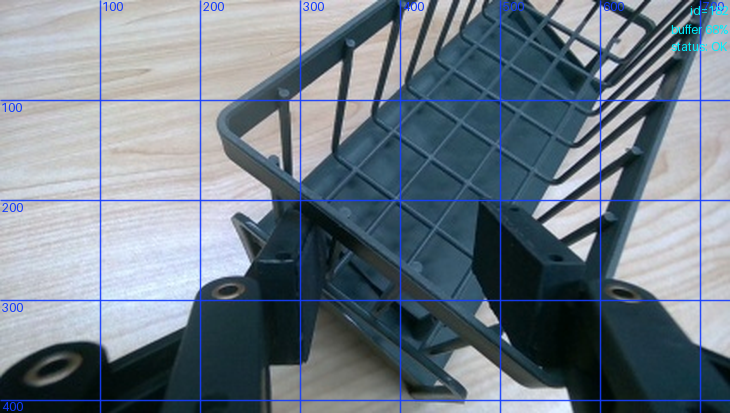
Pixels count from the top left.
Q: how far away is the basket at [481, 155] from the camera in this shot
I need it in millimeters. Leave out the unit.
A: 208
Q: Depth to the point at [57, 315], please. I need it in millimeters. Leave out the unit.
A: 158
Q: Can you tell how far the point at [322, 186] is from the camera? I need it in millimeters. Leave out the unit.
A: 185
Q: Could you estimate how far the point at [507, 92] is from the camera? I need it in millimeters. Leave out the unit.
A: 237
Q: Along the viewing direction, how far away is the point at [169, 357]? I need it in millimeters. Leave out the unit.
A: 65
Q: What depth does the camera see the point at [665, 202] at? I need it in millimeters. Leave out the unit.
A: 227
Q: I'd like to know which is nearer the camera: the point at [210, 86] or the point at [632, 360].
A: point at [632, 360]
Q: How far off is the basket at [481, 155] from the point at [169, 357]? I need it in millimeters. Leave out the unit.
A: 183
